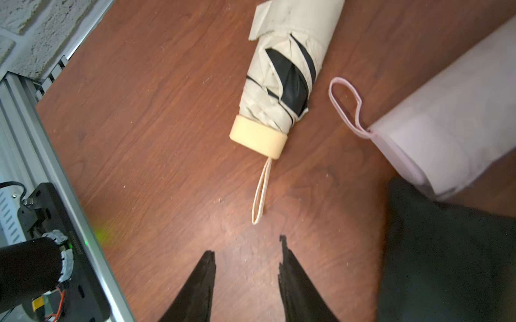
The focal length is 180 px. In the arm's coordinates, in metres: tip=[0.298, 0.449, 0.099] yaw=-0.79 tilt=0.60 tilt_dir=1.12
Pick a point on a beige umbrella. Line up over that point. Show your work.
Beige umbrella: at (279, 83)
Going straight down, the gripper lands at: (273, 223)
Offset right in the image ~ 0.011 m
Offset up in the image ~ 0.112 m
Image right, in the arm's axes = (cos(yaw), sin(yaw)) = (cos(-0.79), sin(-0.79)) = (0.704, -0.710)
Image up, in the arm's axes = (-sin(yaw), cos(yaw)) = (0.710, 0.704)
Move = offset right * image right + offset up * image up = 0.011 * (0.704, -0.710) + 0.112 * (0.710, 0.704) = (0.087, 0.071) m
Target = tip + move = (0.298, 0.449) + (0.087, 0.071) = (0.385, 0.520) m
Length of the move = sqrt(0.087**2 + 0.071**2) = 0.112 m
Already lined up (within 0.02 m)? 0.112 >= 0.02, so no
